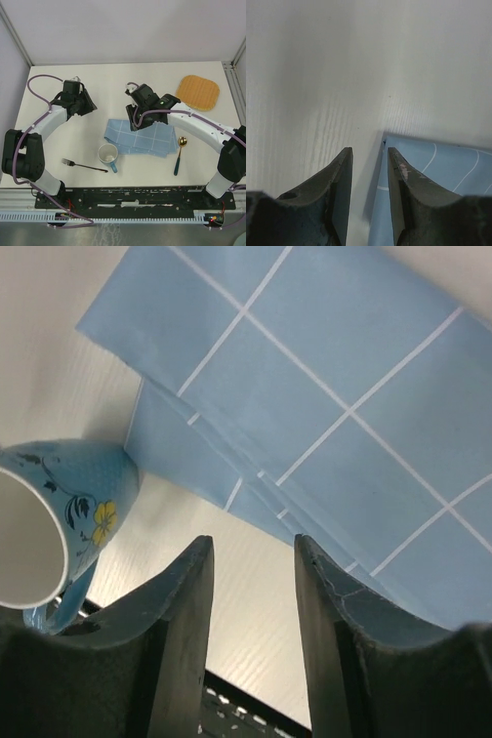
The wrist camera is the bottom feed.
### I need to line up with the mug seen at column 20, row 522. How far sideways? No need to be exact. Write numbers in words.
fourteen centimetres left

### please estimate depth for the mug seen at column 20, row 522
No need to be exact. Write numbers in words.
twenty-seven centimetres

